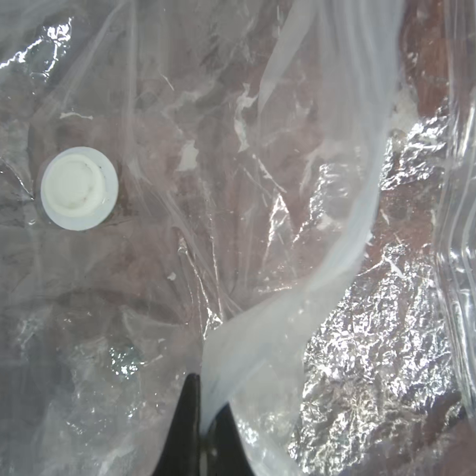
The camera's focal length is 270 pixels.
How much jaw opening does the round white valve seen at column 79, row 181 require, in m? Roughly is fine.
The round white valve seen at column 79, row 181: about 0.06 metres.

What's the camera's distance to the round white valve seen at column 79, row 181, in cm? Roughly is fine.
About 19 centimetres.

